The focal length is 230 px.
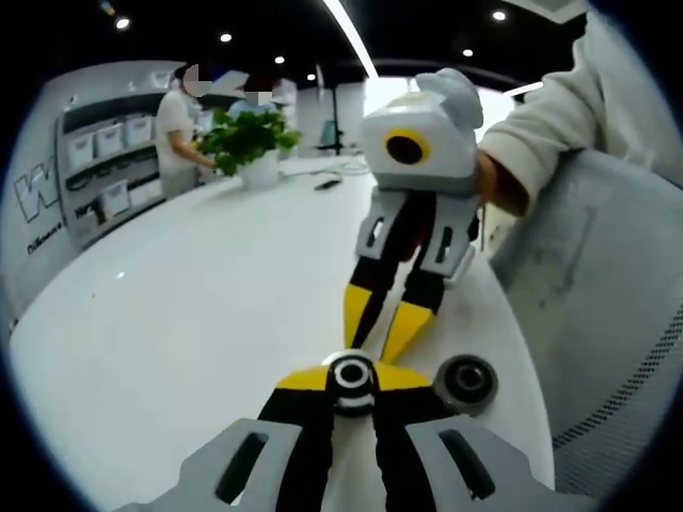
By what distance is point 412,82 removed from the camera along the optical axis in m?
3.610

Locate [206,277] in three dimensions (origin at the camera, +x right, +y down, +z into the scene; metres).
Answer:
(-0.180, 0.019, 0.249)

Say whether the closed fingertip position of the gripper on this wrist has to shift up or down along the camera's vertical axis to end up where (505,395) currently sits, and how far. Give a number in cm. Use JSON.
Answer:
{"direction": "down", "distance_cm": 3.4}

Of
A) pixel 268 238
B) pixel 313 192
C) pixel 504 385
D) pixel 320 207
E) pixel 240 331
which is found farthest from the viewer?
pixel 313 192

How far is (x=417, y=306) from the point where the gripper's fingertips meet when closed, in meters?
0.054

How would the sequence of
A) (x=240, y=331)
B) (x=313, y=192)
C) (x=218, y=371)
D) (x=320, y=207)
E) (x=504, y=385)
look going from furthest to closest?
1. (x=313, y=192)
2. (x=320, y=207)
3. (x=240, y=331)
4. (x=218, y=371)
5. (x=504, y=385)

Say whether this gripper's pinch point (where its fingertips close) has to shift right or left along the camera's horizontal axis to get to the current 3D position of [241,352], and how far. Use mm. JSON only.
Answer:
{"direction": "left", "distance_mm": 88}

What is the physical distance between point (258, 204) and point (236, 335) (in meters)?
0.438

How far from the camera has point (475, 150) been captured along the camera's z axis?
12.1cm

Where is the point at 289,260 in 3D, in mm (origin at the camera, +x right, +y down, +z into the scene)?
(-73, -2, 277)

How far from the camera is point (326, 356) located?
0.510 feet

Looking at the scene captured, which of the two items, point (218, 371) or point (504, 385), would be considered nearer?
point (504, 385)

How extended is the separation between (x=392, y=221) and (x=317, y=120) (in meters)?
5.100

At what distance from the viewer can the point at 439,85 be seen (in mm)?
105

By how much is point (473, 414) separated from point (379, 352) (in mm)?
83

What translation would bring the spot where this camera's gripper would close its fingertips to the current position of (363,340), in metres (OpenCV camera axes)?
(0.008, -0.001, 0.045)

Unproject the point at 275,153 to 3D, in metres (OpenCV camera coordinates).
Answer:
(-0.250, -0.381, 0.696)

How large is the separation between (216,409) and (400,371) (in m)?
0.124

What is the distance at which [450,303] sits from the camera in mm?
197

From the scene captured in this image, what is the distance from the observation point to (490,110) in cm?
337.3

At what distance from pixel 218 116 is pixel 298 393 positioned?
826 mm

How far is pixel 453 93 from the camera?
10.0 centimetres

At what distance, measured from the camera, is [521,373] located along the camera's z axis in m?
0.119

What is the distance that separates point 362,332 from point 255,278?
5.89 inches

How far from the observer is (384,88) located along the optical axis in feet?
12.479

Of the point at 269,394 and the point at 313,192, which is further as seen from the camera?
the point at 313,192

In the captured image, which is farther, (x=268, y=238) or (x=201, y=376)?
(x=268, y=238)
